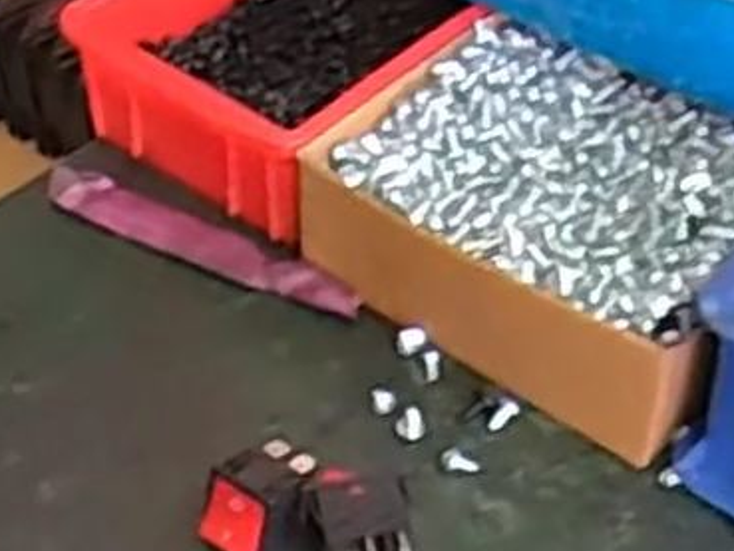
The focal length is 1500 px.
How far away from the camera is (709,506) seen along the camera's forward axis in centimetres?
50.0

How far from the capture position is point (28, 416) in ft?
1.724

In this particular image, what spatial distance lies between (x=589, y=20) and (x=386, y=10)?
0.125m

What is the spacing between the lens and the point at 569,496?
19.86 inches

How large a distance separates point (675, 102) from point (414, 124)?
0.328 ft

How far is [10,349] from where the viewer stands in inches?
21.52

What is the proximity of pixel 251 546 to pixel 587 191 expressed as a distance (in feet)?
0.594

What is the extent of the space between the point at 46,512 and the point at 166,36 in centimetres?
23.3

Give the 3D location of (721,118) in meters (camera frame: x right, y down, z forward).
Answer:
(0.133, -0.059, 0.562)

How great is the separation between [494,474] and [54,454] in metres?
0.150

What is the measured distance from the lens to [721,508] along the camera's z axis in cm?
49.7

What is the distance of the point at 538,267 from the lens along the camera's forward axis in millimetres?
517

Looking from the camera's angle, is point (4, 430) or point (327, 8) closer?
point (4, 430)

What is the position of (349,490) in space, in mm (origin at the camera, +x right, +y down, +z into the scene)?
(-6, 69, 477)

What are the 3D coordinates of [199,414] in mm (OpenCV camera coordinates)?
(-59, 49, 526)

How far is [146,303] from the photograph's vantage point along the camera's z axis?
570mm

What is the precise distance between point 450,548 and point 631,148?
177 millimetres

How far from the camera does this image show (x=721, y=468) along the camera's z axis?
0.494 m

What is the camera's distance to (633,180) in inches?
21.86
